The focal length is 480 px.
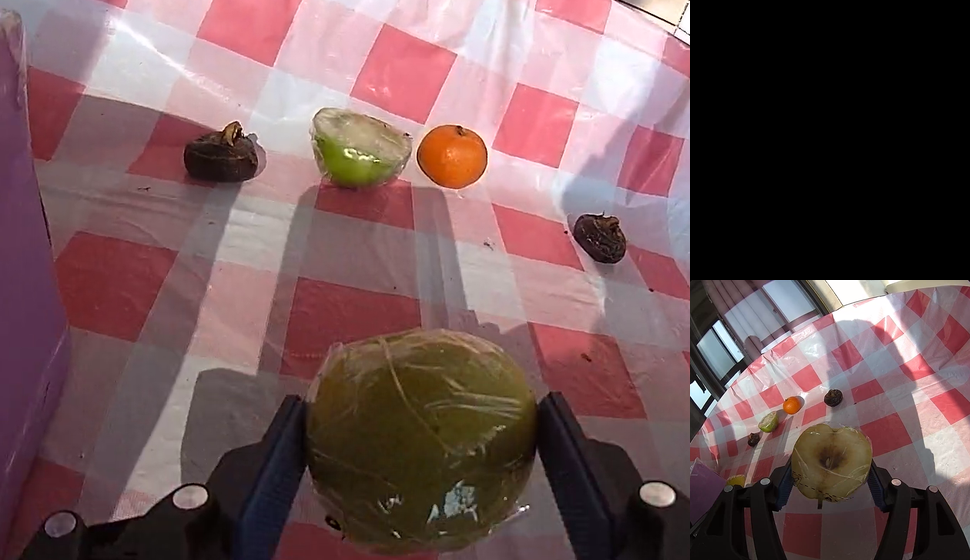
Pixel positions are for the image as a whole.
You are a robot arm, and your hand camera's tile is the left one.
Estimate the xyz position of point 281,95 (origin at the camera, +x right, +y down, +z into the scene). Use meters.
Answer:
(-0.045, -0.120, 0.293)

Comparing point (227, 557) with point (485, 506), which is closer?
point (227, 557)

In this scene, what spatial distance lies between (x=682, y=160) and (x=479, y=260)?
9.15 inches

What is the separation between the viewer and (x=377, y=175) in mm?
259

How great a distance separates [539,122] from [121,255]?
0.29 meters

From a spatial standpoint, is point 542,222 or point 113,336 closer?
point 113,336

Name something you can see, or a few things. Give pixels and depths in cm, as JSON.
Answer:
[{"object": "green fruit", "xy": [421, 443], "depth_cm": 9.2}]

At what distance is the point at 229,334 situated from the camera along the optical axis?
182 mm

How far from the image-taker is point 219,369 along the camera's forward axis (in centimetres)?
16.8

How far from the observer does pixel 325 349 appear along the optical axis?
0.19 m

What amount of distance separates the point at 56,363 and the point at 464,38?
29.1 cm

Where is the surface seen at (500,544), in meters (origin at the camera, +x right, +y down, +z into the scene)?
(0.048, 0.088, 0.134)

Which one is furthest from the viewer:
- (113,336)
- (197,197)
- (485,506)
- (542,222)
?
(542,222)

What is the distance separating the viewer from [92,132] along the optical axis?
25.7cm

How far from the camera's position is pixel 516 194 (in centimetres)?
32.4

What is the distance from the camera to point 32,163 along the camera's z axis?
10.6 centimetres

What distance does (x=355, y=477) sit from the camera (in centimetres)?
9.5

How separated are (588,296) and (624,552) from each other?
0.728 ft
